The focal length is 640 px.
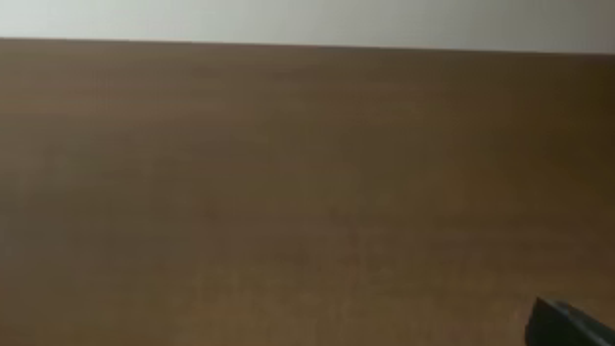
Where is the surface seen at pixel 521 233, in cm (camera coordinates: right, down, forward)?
(12.7, 3.5, 42.2)

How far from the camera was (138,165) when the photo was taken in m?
0.42

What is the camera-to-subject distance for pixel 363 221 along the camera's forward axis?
410 millimetres

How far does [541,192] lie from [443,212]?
0.260 ft

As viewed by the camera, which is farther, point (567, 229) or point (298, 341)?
point (567, 229)

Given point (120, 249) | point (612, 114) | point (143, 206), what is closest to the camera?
point (120, 249)

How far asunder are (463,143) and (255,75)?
0.593 ft

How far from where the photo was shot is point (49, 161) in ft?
1.36

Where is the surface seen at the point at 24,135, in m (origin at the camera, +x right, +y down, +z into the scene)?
(-0.206, -0.026, 0.436)

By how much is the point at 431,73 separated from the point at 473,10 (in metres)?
0.09

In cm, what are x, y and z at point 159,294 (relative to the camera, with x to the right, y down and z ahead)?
(-7.8, 6.4, 33.3)

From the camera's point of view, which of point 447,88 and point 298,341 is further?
point 447,88

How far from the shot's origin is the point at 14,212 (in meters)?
0.37

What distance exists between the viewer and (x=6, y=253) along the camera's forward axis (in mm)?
338

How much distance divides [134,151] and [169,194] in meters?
0.06

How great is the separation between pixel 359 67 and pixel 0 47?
33.8cm

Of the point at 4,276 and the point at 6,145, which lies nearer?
the point at 4,276

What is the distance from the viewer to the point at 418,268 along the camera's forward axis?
0.38 metres

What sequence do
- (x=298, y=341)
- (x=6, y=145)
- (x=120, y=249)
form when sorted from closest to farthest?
(x=298, y=341)
(x=120, y=249)
(x=6, y=145)

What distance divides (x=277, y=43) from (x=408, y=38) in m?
0.13

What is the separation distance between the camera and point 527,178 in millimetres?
477

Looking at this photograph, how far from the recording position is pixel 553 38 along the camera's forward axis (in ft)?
2.21

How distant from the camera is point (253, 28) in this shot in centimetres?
61.3
